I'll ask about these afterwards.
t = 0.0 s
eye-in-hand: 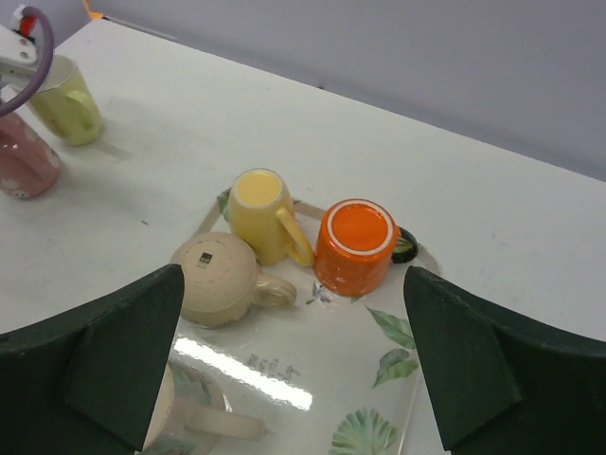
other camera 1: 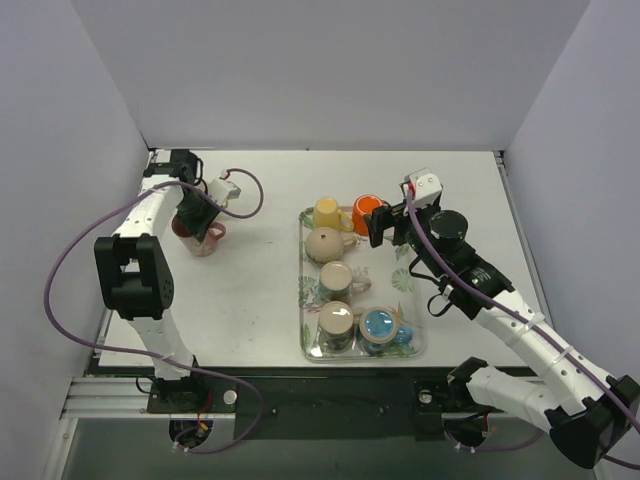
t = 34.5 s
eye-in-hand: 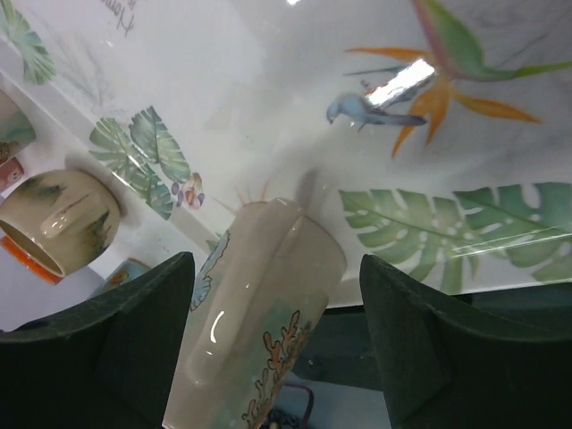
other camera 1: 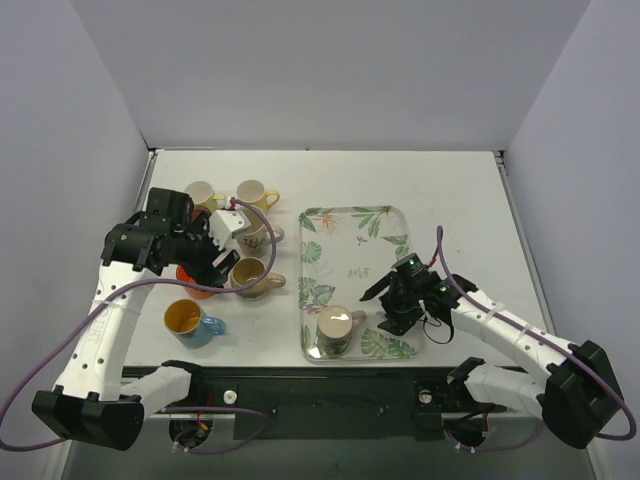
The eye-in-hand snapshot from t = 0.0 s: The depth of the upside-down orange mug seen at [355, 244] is 0.39 m.
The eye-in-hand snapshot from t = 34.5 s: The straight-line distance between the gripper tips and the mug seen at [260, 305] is 0.05 m.
